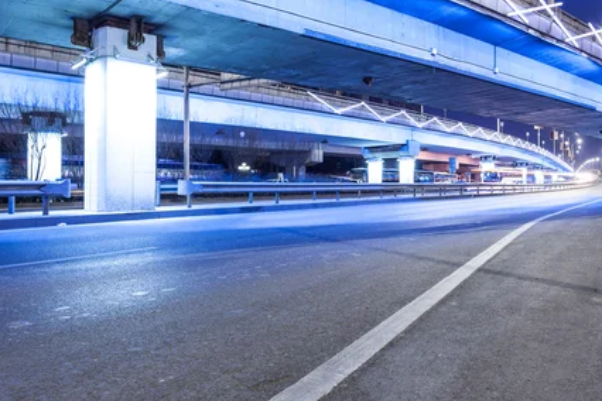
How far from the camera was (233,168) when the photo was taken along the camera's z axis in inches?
1870

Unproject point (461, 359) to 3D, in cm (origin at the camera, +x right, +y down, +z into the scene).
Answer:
(106, 104, 343)

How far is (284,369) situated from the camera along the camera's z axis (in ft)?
10.6

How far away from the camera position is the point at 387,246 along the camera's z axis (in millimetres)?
8836

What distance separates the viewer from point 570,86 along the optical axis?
2416 cm

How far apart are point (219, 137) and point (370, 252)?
1345 inches

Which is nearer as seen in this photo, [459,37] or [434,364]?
[434,364]

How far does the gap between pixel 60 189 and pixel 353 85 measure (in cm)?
1324

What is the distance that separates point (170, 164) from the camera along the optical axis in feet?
131

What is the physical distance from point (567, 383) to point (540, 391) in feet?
0.84

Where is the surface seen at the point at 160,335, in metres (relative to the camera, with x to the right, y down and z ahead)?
(-1.04, 0.99, 3.92)

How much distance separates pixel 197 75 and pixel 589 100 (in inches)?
823

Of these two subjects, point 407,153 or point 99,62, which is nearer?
point 99,62

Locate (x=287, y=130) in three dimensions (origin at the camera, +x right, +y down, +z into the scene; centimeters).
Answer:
(-93, -492, 3589)

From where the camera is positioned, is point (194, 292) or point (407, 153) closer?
point (194, 292)

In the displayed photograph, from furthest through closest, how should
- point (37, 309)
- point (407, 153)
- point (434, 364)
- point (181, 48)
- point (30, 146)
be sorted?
point (407, 153)
point (30, 146)
point (181, 48)
point (37, 309)
point (434, 364)

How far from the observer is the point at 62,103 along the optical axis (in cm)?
2856

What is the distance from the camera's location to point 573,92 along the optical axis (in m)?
24.4

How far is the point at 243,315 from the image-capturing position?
4451mm

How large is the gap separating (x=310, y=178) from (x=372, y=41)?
131 feet

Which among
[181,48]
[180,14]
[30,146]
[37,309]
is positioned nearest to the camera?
[37,309]

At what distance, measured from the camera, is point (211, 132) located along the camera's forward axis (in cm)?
3818

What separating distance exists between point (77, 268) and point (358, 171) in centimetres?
6253
